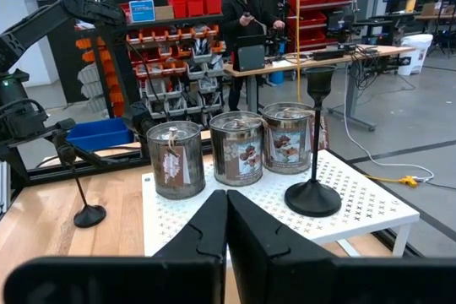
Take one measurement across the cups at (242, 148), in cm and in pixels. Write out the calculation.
True size ≈ 7.0 cm
Opposite edges: (213, 148), (262, 148)
Size in the image = 262 - 213 = 49 px
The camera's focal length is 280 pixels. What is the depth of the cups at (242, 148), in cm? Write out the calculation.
Depth = focal length × true size / size in the image = 280 × 7.0 / 49 = 40.0 cm
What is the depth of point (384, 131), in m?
2.746
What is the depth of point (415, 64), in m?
4.255
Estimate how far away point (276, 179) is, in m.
0.414
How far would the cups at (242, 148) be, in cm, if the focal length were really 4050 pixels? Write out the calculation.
Depth = focal length × true size / size in the image = 4050 × 7.0 / 49 = 578.6 cm
